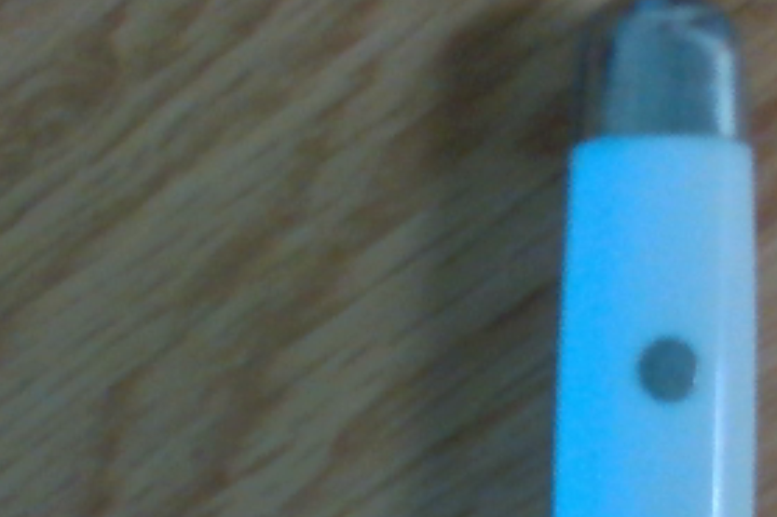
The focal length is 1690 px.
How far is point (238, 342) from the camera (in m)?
0.149
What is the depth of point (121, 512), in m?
0.149
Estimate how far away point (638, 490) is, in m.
0.134
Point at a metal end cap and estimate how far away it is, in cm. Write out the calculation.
Pixel: (666, 74)
Edge pixels: (585, 62), (739, 62)
Size in pixels = 739 - 585 = 154 px
True size ≈ 1.2 cm
Distance = focal length * true size / size in pixels = 1690 * 1.2 / 154 = 13.2 cm
